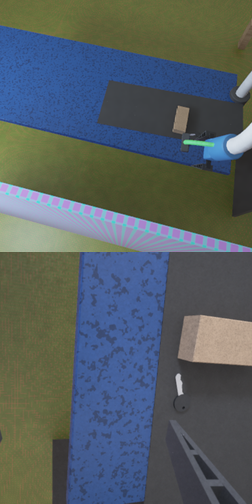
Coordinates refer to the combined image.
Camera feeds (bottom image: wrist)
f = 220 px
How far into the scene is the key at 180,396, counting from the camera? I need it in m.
The z-distance from the camera to the key at 180,396 is 0.286 m.

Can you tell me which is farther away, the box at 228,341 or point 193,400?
Depth comparison of the box at 228,341 and point 193,400: the farther is point 193,400.

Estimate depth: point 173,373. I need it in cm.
The camera is separated from point 173,373 by 27.8 cm.

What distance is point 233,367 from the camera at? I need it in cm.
From the viewpoint of this photo, point 233,367 is 30.6 cm away.

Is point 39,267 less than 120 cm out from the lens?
Yes

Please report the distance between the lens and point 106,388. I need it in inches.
In this image, the depth of point 106,388 is roughly 10.1 in.

